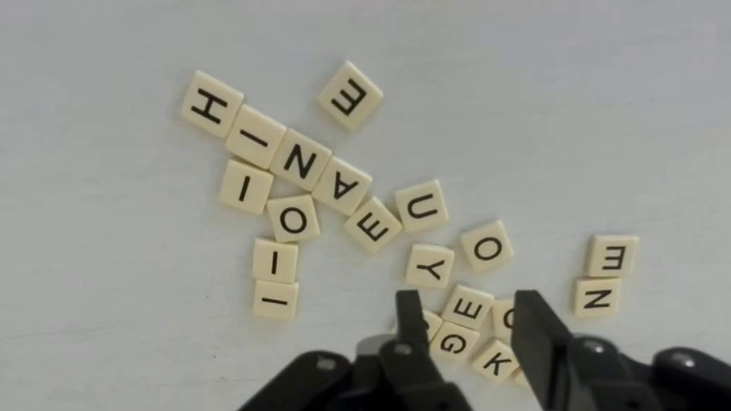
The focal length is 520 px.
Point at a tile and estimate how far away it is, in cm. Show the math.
Position in the image: (349, 98)
Edge pixels: (330, 79), (369, 115)
Size in pixels = √((369 - 330)² + (115 - 79)²) = 53 px
Physical size ≈ 1.9 cm
Distance = focal length × physical size / size in pixels = 520 × 1.9 / 53 = 18.6 cm
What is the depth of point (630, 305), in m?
0.237
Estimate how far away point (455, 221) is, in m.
0.217
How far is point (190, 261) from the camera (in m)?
0.225
